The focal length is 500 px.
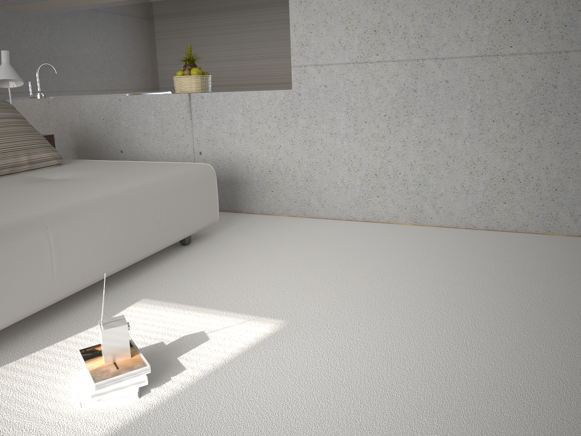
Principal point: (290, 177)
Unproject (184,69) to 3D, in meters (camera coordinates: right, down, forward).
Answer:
(-0.98, -1.00, 4.61)

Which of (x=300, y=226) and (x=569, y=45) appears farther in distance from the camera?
(x=300, y=226)

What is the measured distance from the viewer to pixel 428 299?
2418 mm

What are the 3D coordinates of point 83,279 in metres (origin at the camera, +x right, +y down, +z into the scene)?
(-1.01, 0.50, 2.44)

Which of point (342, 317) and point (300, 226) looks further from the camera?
point (300, 226)

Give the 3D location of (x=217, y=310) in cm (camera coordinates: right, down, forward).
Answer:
(-35, 63, 239)

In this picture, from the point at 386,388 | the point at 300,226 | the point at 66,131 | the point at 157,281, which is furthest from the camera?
the point at 66,131

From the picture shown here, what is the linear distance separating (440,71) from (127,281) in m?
2.42

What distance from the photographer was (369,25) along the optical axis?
3.57 m

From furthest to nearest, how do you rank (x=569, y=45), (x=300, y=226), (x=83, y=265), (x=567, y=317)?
(x=300, y=226) → (x=569, y=45) → (x=83, y=265) → (x=567, y=317)

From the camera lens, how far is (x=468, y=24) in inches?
131

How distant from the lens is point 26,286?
7.05 feet

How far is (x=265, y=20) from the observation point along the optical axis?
8207 mm

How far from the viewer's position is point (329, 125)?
3.82 metres

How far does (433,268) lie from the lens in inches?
111

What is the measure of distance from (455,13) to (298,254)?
1900 millimetres

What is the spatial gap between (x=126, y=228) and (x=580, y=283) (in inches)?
93.6

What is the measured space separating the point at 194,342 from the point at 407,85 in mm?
2323

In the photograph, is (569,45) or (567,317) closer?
(567,317)

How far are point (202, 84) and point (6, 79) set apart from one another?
1.60 m

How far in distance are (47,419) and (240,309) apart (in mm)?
949

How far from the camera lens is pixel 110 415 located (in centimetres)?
163

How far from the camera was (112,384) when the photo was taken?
1693 mm
